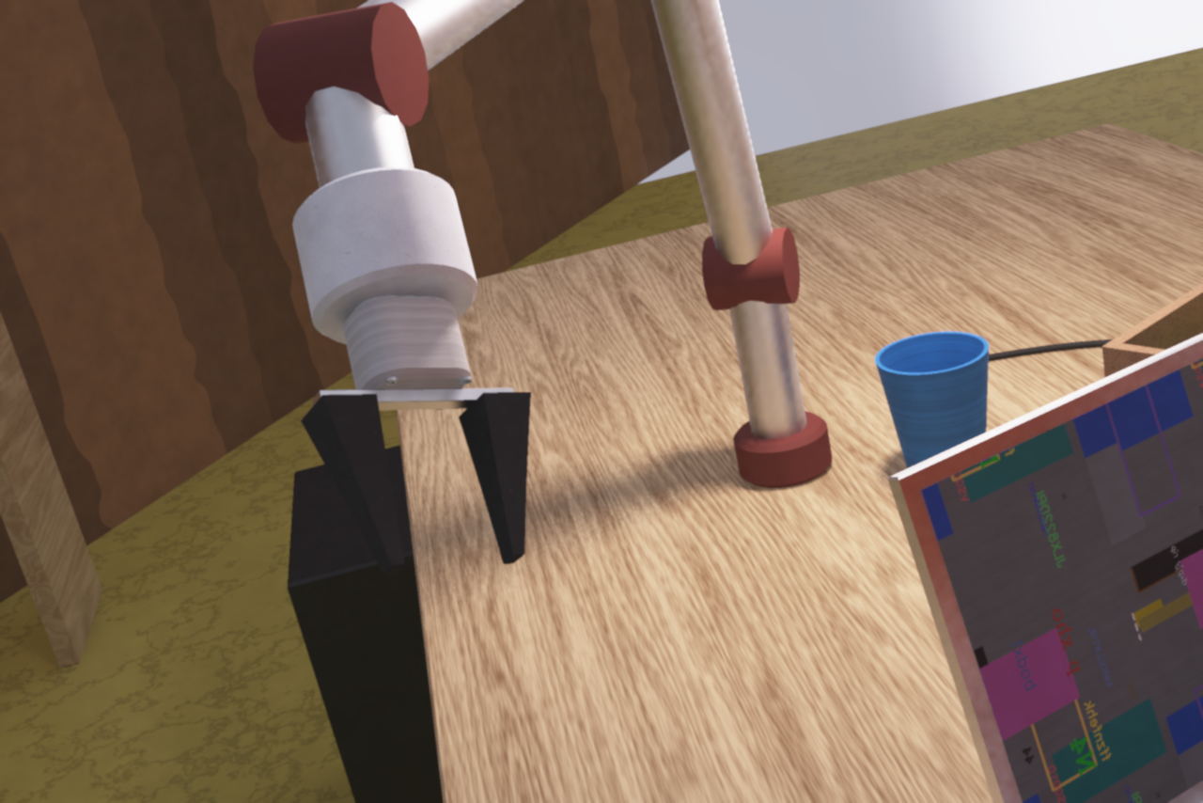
What's the distance from my viewpoint to the cup near column 935, row 397? (Unit: millimetres) Write numbers in words.
=> One thousand thirty-eight millimetres.
Which one's nearer, pixel column 209, row 752 or pixel column 939, row 443?
=> Pixel column 939, row 443.
which one closer to camera, pixel column 958, row 742 or pixel column 1086, row 378?
=> Pixel column 958, row 742.
I'd like the distance from the camera to pixel column 1202, row 542. (Unit: millimetres) Write numbers in words.
=> Seven hundred one millimetres.
How far from the camera would you say pixel column 1019, row 405 is? (Unit: millimetres) Write numbers in words.
=> One thousand one hundred sixty-eight millimetres.
Is pixel column 1189, row 682 less than 440 millimetres away from where the picture was taken? True or false?
=> False.
